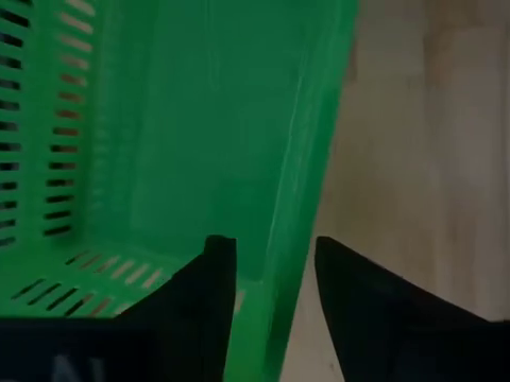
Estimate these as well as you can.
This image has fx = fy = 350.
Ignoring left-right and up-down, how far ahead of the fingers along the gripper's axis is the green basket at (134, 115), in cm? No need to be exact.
6 cm
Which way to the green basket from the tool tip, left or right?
left
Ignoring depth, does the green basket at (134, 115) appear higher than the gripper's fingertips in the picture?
yes
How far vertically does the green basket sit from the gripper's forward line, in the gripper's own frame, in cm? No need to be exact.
up by 4 cm
